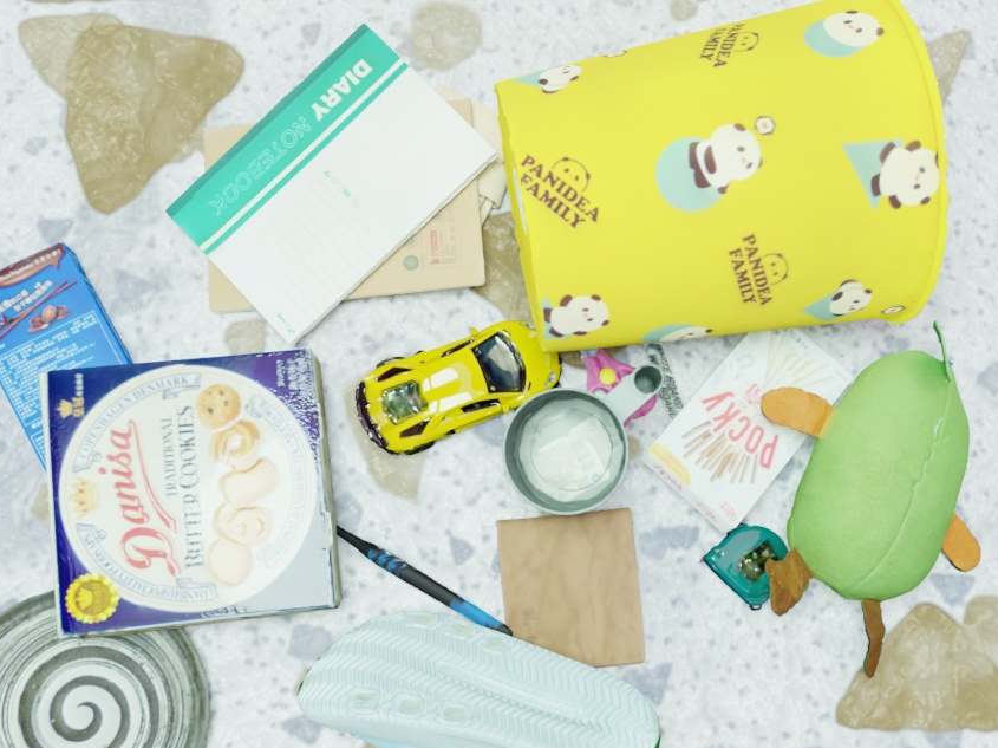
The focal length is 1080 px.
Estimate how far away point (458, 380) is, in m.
0.777
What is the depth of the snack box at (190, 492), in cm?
74.4
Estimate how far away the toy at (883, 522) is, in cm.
78.0
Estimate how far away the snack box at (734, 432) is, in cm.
80.5
